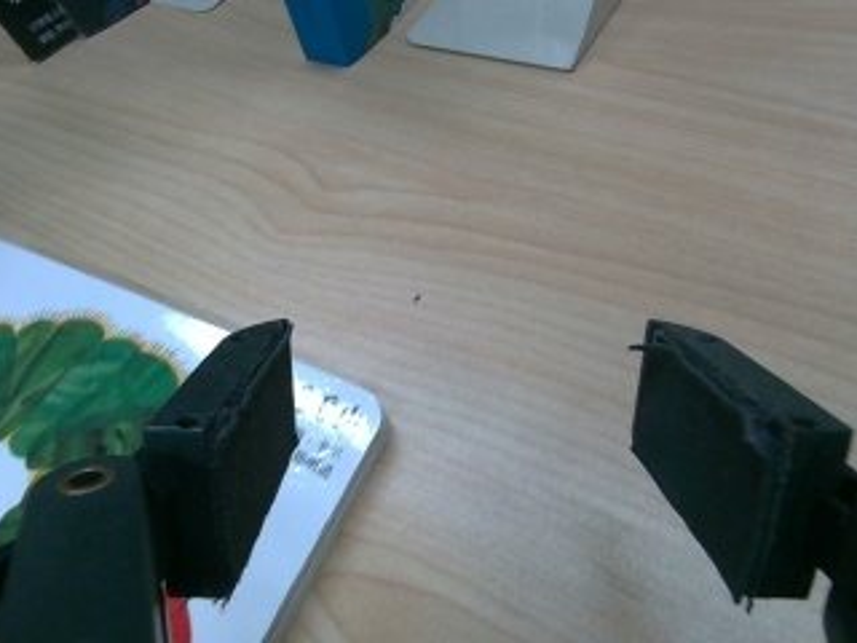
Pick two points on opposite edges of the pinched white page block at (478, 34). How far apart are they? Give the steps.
True size ≈ 8.6 cm
Edges: (408, 34), (595, 34)
Size in pixels = 595 − 408 = 187 px
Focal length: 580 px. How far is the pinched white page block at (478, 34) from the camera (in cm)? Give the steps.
Depth = focal length × true size ÷ size in pixels = 580 × 8.6 ÷ 187 = 26.7 cm
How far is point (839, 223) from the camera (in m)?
0.176
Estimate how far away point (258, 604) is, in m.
0.135
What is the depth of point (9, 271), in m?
0.211
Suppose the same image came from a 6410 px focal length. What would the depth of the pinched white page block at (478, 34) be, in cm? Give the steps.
Depth = focal length × true size ÷ size in pixels = 6410 × 8.6 ÷ 187 = 294.8 cm
